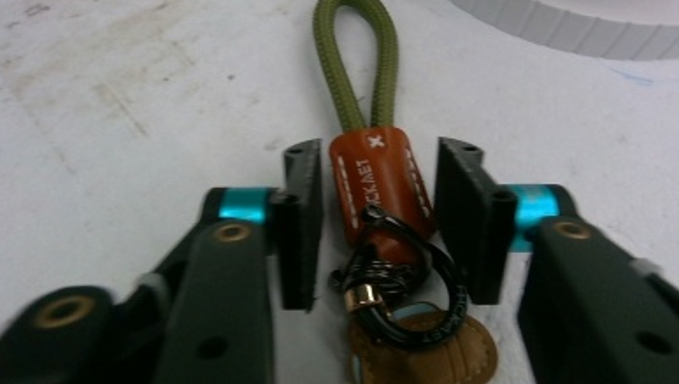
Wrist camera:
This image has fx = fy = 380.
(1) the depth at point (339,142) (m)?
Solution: 0.105 metres.
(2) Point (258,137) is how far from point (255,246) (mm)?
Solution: 64 millimetres.
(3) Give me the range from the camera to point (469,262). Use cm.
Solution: 7.7 centimetres.
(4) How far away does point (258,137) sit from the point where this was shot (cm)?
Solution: 11.9 centimetres.
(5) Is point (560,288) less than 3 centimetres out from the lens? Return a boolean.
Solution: False
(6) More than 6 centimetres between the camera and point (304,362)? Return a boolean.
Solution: True
